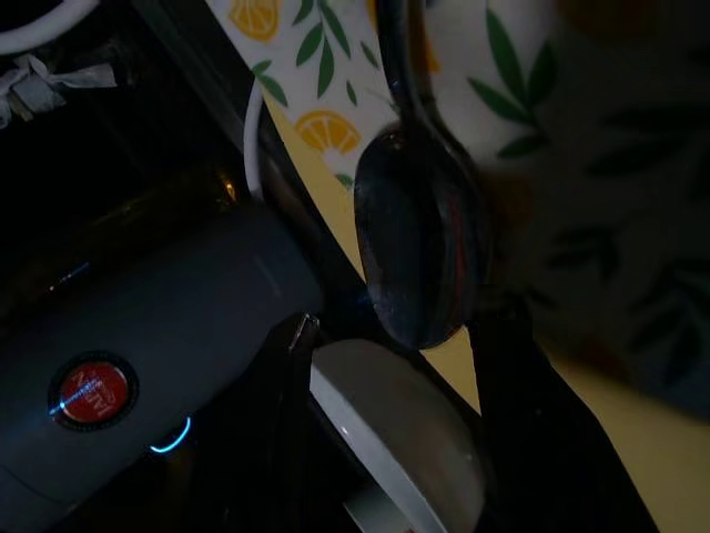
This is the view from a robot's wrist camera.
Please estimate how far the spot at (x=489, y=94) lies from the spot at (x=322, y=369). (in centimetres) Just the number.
19.9
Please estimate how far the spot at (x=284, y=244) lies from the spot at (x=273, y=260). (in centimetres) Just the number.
1.6
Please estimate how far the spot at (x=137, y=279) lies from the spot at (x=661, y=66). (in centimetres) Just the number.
31.5
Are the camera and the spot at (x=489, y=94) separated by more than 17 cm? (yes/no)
No.
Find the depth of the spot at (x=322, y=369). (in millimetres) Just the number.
247
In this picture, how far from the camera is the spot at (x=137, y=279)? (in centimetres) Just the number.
30.8
